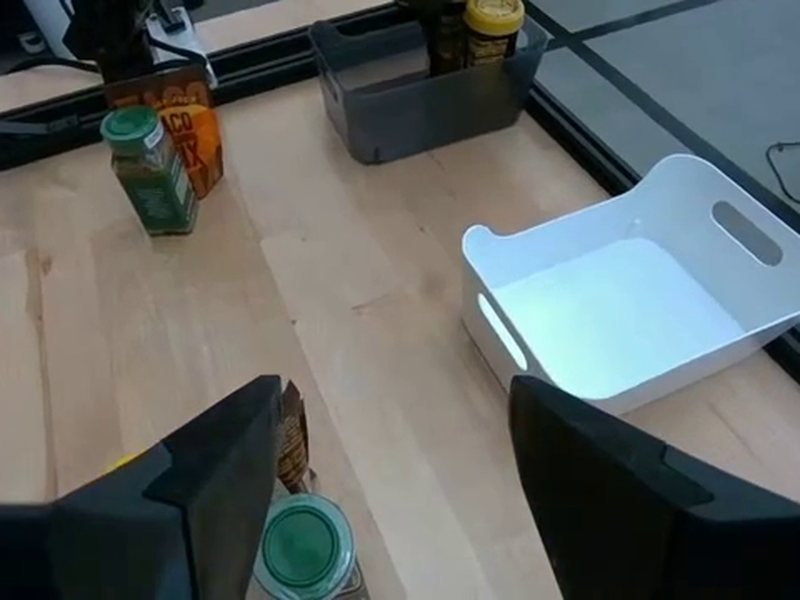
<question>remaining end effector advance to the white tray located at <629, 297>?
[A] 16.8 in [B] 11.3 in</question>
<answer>B</answer>
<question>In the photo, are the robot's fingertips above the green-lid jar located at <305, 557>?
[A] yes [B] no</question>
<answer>A</answer>
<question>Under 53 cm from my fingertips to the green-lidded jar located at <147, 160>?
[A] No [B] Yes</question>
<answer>B</answer>
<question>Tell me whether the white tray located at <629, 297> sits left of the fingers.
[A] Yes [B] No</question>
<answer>B</answer>
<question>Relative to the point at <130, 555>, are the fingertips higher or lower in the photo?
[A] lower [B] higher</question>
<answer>B</answer>
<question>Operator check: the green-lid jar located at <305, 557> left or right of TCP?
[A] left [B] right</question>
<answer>A</answer>
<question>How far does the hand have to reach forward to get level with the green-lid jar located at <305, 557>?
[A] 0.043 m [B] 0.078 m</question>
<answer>B</answer>
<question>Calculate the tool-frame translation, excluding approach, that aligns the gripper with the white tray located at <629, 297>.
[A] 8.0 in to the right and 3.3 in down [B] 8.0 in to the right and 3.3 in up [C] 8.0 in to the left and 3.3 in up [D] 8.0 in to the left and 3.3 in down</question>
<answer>A</answer>
